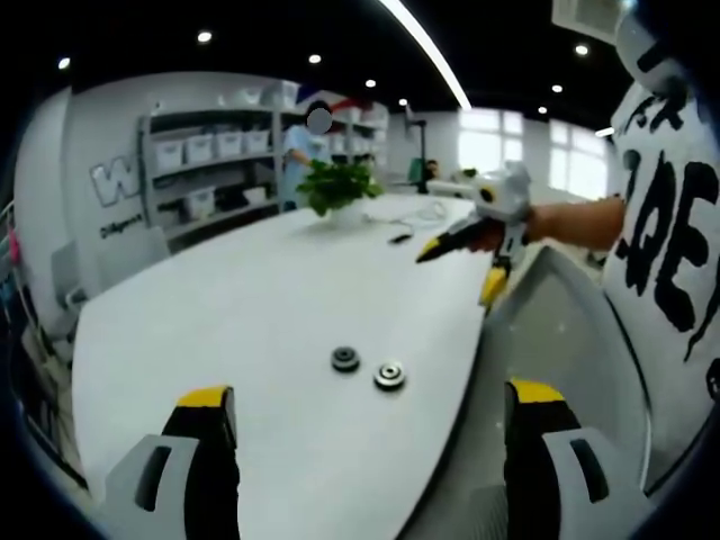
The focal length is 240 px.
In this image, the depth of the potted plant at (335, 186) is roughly 88cm.
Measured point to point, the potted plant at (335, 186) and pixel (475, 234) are 69cm apart.
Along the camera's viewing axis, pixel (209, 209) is 196cm out.
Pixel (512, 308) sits 35cm from the camera.
